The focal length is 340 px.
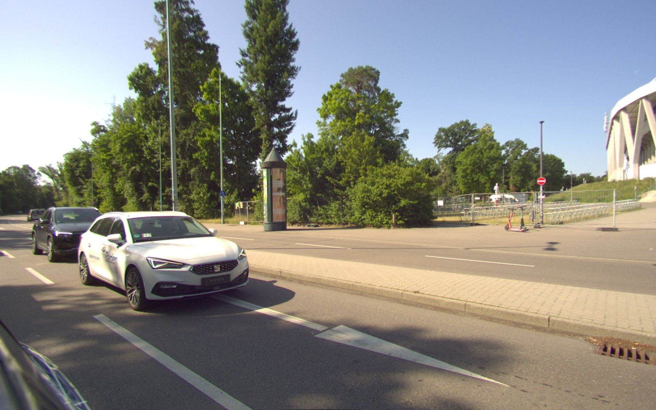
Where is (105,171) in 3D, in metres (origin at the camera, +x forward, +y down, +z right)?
(60.15, -5.58, -38.35)

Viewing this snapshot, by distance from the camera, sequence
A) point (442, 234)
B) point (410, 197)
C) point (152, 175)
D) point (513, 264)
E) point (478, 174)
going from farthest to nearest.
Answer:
point (478, 174)
point (152, 175)
point (410, 197)
point (442, 234)
point (513, 264)

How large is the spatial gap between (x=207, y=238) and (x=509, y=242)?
1276 centimetres

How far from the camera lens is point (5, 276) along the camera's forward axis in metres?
7.96

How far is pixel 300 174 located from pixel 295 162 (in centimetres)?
219

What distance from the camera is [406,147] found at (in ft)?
173

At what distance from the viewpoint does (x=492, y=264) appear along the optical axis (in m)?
8.90

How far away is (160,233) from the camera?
6773 mm

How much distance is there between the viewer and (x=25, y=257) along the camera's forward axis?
11.3 m

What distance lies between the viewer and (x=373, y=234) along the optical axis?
18.7 m

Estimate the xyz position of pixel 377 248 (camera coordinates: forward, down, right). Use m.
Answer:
(13.31, 1.68, 2.12)

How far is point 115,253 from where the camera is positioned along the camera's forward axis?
215 inches

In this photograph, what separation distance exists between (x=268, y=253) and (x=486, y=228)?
14509 mm

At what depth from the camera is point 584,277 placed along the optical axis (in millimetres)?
7120

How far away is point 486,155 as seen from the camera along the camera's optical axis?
227 feet

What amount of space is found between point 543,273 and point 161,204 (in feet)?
141

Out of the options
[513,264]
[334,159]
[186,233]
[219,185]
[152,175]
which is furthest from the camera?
[152,175]

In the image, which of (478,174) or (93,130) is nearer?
(93,130)

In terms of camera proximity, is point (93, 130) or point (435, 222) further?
point (93, 130)

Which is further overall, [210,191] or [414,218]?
[210,191]

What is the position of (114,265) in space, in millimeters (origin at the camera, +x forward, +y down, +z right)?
(5559, 982, -3395)

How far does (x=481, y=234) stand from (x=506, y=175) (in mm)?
62366

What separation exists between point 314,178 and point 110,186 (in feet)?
168
